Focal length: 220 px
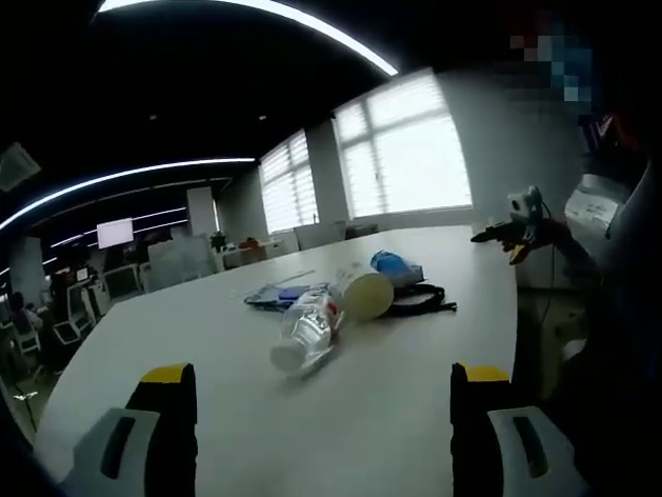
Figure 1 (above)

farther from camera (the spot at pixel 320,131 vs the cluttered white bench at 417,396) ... The spot at pixel 320,131.
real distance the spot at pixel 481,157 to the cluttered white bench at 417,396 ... 2.50 m.
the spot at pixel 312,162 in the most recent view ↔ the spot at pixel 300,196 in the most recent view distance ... 0.75 m.
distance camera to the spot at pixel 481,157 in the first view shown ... 1.81 m.
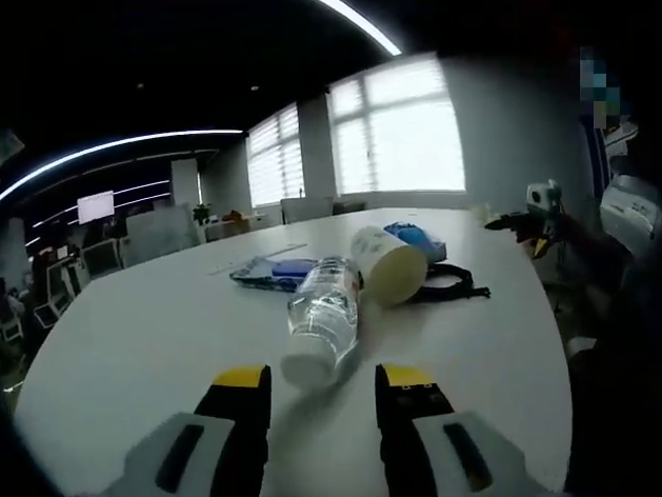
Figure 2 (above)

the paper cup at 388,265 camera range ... 0.21 m.
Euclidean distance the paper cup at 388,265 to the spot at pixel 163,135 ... 4.71 m.
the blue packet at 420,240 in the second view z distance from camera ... 0.30 m.
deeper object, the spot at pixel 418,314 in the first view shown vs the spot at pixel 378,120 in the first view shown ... The spot at pixel 378,120 in the first view shown.
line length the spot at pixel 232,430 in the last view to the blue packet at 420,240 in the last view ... 0.31 m.
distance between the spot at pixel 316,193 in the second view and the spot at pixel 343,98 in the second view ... 1.57 m.
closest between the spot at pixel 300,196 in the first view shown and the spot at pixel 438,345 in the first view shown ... The spot at pixel 438,345 in the first view shown.
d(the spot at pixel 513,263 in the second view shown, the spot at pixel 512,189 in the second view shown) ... 2.06 m.
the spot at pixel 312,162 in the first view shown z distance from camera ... 3.68 m.
